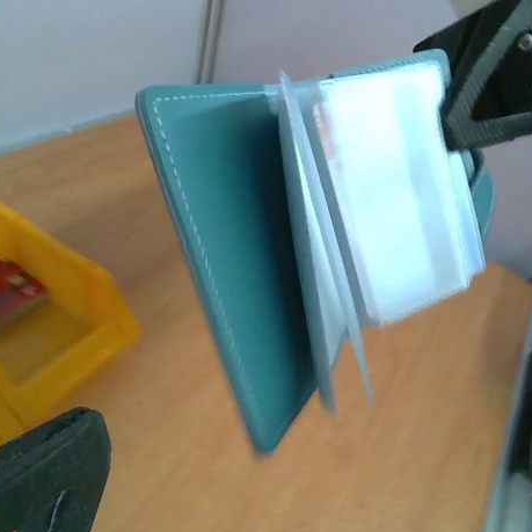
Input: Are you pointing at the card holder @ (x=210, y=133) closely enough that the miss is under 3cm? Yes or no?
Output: No.
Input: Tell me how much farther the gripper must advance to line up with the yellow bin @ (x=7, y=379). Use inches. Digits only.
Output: 7.2
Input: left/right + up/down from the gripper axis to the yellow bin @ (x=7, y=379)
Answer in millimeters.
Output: left 226, then down 137
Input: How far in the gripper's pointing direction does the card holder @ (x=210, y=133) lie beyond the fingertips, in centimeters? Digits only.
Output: 5.2
